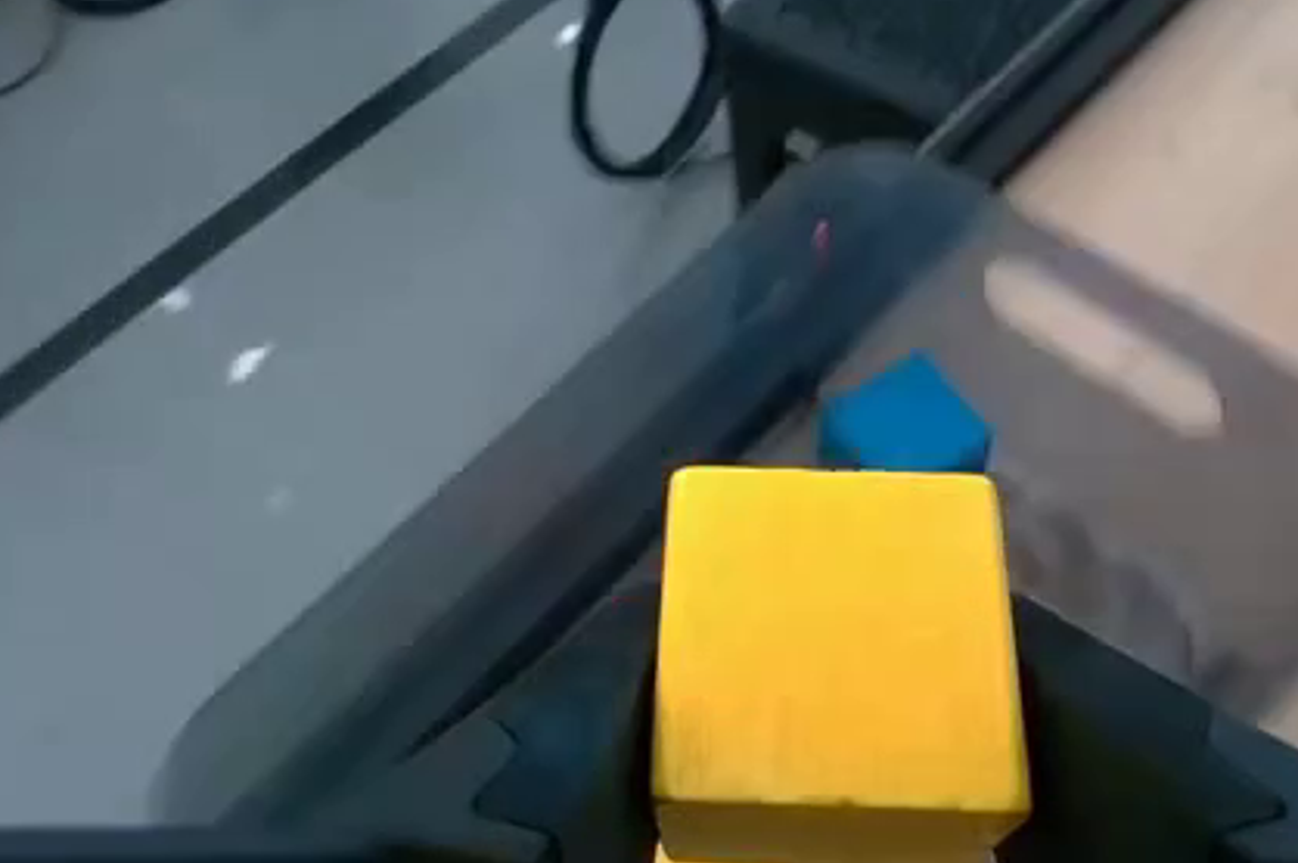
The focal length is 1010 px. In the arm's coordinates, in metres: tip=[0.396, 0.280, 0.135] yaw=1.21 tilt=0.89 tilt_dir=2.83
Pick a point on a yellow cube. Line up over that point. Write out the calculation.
Yellow cube: pixel (833, 656)
Going straight down, the gripper lands at: (812, 644)
Gap right in the picture ≈ 0.001 m
Gap up in the picture ≈ -0.010 m
Picture right, in the arm's axes = (cos(yaw), sin(yaw)) = (cos(1.21), sin(1.21)) = (0.353, 0.936)
Picture up, in the arm's axes = (-sin(yaw), cos(yaw)) = (-0.936, 0.353)
Move = gap right × picture right + gap up × picture up = 0.001 × (0.353, 0.936) + (-0.010) × (-0.936, 0.353) = (0.010, -0.003) m
Goal = tip + move = (0.396, 0.280) + (0.010, -0.003) = (0.406, 0.277) m
Distance to move = √(0.010² + (-0.003)²) = 0.010 m
Already lined up (within 0.02 m)? 0.010 < 0.02, so yes
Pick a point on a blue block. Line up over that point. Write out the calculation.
Blue block: pixel (902, 417)
Going straight down, the gripper lands at: (812, 644)
Gap right in the picture ≈ 0.027 m
Gap up in the picture ≈ 0.093 m
Picture right, in the arm's axes = (cos(yaw), sin(yaw)) = (cos(1.21), sin(1.21)) = (0.353, 0.936)
Picture up, in the arm's axes = (-sin(yaw), cos(yaw)) = (-0.936, 0.353)
Move = gap right × picture right + gap up × picture up = 0.027 × (0.353, 0.936) + 0.093 × (-0.936, 0.353) = (-0.078, 0.058) m
Goal = tip + move = (0.396, 0.280) + (-0.078, 0.058) = (0.318, 0.338) m
Distance to move = √((-0.078)² + 0.058²) = 0.097 m
Already lined up (within 0.02 m)? 0.097 ≥ 0.02, so no
